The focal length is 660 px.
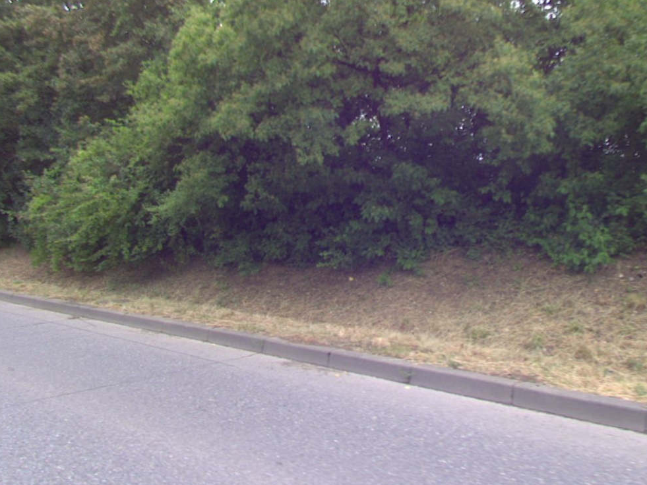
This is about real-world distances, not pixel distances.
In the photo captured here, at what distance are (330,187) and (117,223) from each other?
4.63 metres

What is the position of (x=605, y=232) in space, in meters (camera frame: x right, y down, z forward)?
(3.13, -0.10, 7.07)

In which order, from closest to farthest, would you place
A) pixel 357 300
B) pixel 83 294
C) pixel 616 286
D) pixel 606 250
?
pixel 616 286 → pixel 606 250 → pixel 357 300 → pixel 83 294

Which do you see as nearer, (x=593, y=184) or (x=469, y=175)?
(x=593, y=184)

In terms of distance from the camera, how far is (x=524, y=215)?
8.77 m

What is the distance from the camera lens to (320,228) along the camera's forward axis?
10.2m

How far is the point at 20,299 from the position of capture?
38.7 feet

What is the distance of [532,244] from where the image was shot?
26.3 feet

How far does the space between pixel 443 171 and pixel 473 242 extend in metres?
1.06

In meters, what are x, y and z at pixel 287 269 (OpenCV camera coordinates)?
(-0.55, 0.41, 10.56)

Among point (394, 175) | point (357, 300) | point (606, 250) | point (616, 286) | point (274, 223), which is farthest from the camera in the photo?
point (274, 223)

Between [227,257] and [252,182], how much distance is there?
5.13ft

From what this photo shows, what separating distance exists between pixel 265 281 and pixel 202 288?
1.25 metres

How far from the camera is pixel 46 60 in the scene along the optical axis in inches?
659

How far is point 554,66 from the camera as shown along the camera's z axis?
7.10 metres

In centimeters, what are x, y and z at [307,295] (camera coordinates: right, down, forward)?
(-22, 73, 959)

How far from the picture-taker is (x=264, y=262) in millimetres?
11034

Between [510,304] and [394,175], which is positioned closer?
[510,304]

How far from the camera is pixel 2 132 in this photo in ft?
60.2

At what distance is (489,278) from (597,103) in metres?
2.37

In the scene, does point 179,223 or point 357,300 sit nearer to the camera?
point 357,300

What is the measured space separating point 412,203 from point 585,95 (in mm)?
2967

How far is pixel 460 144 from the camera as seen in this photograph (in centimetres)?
956
